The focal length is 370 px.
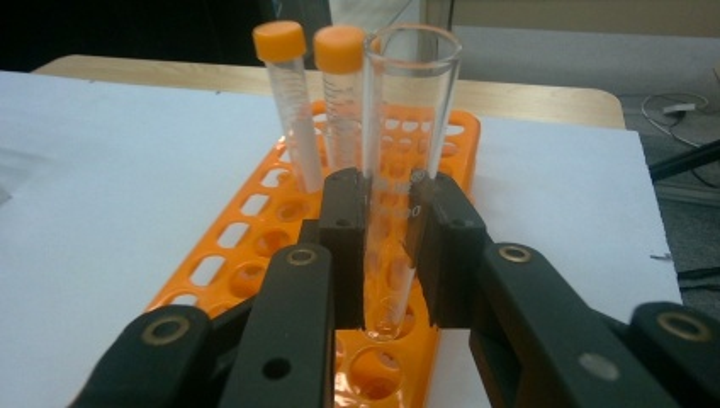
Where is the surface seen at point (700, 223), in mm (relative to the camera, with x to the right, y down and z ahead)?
(984, 57, 1058)

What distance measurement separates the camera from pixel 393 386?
129 mm

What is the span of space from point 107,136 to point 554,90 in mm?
455

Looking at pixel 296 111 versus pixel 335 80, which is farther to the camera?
pixel 296 111

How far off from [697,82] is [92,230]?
2086 millimetres

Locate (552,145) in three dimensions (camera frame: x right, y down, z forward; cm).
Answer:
(15.2, -4.6, 28.9)

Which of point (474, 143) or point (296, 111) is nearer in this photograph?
point (296, 111)

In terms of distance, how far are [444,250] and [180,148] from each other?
0.325 metres

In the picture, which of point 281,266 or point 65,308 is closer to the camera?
point 281,266

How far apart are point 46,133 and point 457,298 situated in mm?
475

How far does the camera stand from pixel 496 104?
367 millimetres

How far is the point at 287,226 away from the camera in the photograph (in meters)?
0.189

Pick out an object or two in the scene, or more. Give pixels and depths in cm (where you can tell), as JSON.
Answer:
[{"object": "clear uncapped tube", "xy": [408, 153]}, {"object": "orange rack", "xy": [257, 247], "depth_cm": 18.2}]

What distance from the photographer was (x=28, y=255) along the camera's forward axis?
26.3 centimetres

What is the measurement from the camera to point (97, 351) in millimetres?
204

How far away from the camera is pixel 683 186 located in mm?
1166

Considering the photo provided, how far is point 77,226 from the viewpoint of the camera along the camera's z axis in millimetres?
279

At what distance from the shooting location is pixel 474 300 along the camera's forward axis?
80 mm
